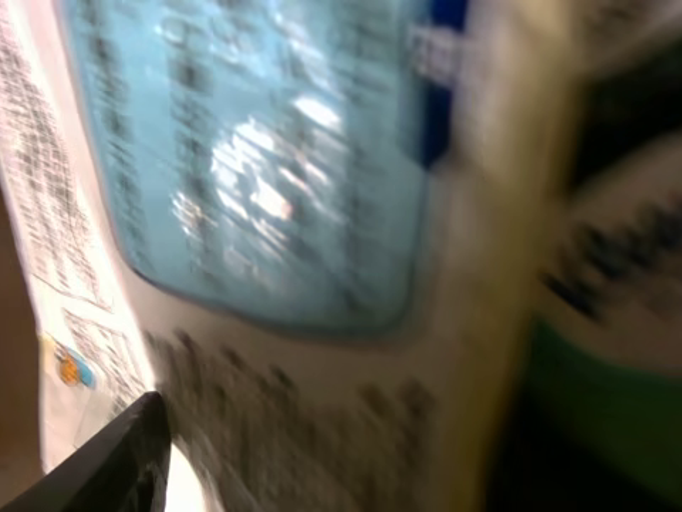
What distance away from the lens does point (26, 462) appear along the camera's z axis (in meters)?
0.255

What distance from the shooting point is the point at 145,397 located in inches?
3.34

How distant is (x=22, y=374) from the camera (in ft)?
0.792

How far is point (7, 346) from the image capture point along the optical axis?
25.0cm

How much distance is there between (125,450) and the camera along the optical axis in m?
0.071
